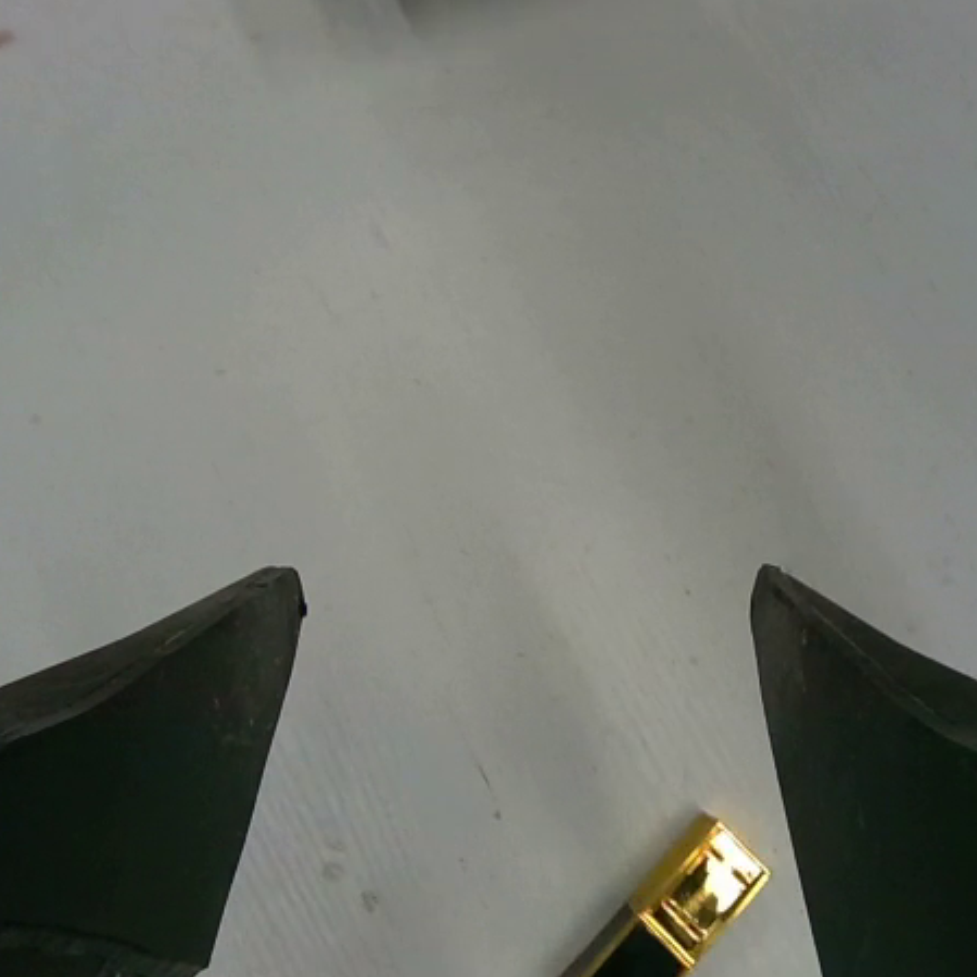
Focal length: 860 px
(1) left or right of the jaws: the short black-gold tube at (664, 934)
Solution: right
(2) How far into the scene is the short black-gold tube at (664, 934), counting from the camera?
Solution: 10.0 inches
